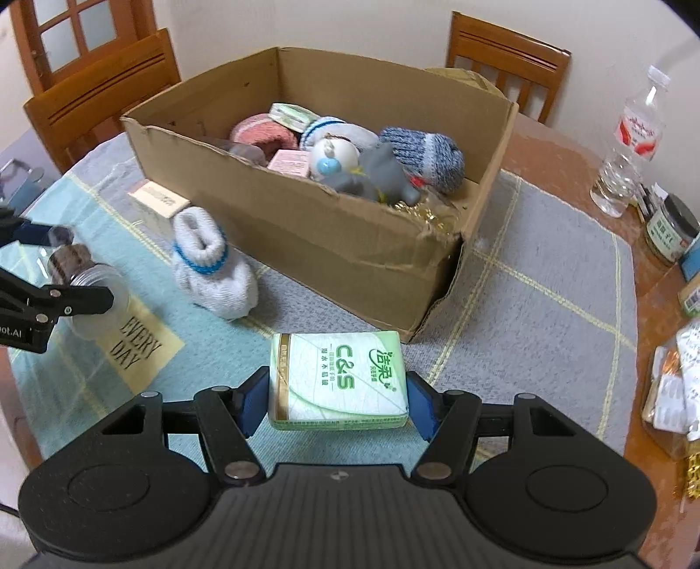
Q1. Which sits further from the lens, the cardboard box seen at (350, 245) or point (138, 152)?
A1. point (138, 152)

Q2. Verify: point (158, 261) has smaller depth from the camera than point (477, 219). (Y/N)
A2. N

Q3. So how far is the cardboard box seen at (350, 245) from the green tissue pack seen at (338, 381) (metres)? A rough figure will do. Number only.
A3. 0.07

Q4. is the camera less than 0.05 m away from the green tissue pack seen at (338, 381)
(Y/N)
A4. N

Q5. Find the distance between point (80, 421) and the camera. Report lengths in metres. A rough figure will do. Number only.
A5. 0.17

